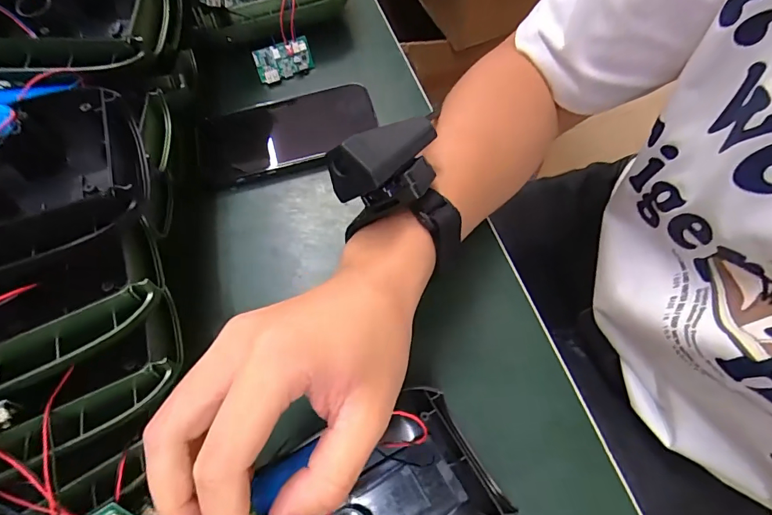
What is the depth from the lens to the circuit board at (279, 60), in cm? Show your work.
Edge pixels: (256, 69), (310, 52)
Physical size parallel to the image plane ~ 5.6 cm
Size in the image = sqrt((310 - 256)**2 + (69 - 52)**2) = 57 px
Focal length ~ 420 px
Depth = focal length * physical size / size in the image = 420 * 5.6 / 57 = 41.3 cm
